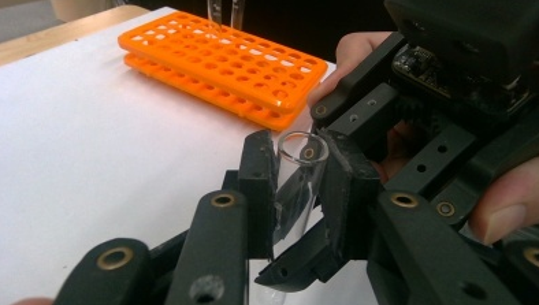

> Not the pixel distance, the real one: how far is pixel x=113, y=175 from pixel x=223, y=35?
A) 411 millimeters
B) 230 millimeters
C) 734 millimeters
B
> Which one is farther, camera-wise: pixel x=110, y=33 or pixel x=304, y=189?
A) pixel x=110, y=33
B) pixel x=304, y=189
A
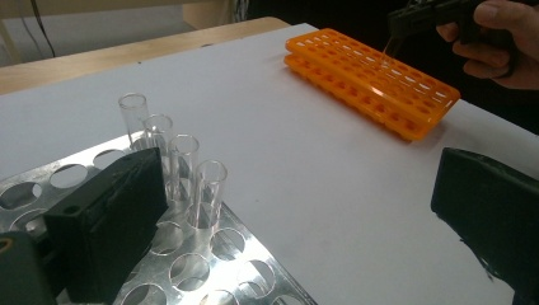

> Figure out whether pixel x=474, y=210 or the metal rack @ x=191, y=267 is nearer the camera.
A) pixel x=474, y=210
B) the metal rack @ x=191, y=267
A
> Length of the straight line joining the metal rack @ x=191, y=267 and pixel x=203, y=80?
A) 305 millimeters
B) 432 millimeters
A
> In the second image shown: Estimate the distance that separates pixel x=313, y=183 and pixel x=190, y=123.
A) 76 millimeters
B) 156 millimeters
B
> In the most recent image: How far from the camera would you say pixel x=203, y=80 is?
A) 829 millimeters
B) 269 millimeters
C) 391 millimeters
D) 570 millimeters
C
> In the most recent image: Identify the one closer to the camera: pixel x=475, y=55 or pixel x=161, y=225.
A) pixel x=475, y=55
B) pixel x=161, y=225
B
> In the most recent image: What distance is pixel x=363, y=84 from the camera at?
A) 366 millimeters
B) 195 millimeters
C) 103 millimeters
A
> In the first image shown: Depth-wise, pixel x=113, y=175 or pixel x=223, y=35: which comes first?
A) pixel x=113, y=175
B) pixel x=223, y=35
A
